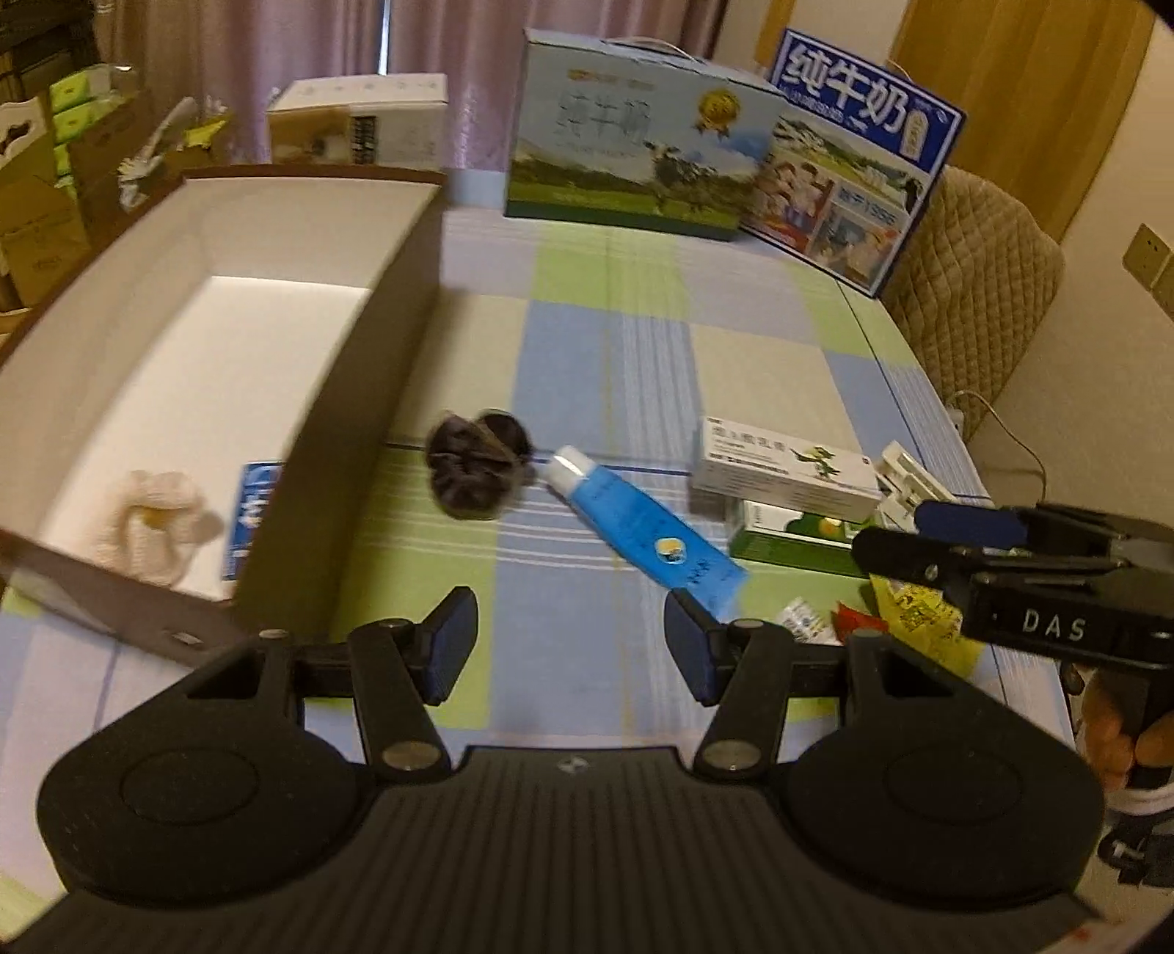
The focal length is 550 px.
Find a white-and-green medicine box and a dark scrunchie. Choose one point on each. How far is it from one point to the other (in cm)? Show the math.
White-and-green medicine box: pixel (785, 471), depth ≈ 29.6 cm
Dark scrunchie: pixel (477, 471), depth ≈ 29.8 cm
Gap in the image plane ≈ 17.4 cm
Depth gap = 29.8 − 29.6 = 0.2 cm
Straight-line distance = √(gap in the image plane² + depth gap²) = √(17.4² + 0.2²) = 17.4 cm
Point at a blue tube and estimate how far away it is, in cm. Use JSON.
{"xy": [646, 534], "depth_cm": 30.7}
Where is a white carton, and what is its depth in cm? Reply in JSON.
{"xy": [360, 121], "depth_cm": 40.2}
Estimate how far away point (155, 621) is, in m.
0.16
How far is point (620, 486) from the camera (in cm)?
31.4
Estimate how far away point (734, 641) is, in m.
0.10
